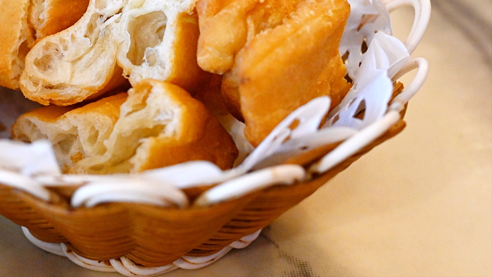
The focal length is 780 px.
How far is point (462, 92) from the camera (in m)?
0.353
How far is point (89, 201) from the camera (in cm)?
22.8
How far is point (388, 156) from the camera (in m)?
0.326
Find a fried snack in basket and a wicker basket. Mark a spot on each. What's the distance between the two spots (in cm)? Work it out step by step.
Fried snack in basket: at (132, 132), depth ≈ 27.0 cm
Wicker basket: at (140, 218), depth ≈ 23.4 cm
Gap across the image ≈ 2.2 cm
Depth gap = 27.0 − 23.4 = 3.6 cm
Distance = √(gap across the image² + depth gap²) = √(2.2² + 3.6²) = 4.2 cm
